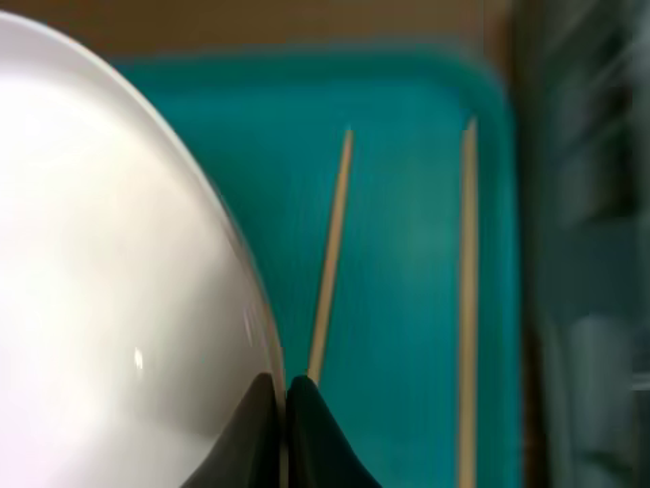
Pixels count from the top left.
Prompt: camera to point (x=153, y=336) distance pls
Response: 10.1cm

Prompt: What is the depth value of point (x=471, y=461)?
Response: 22.9cm

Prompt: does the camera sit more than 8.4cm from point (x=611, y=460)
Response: Yep

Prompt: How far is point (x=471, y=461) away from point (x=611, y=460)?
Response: 7.4cm

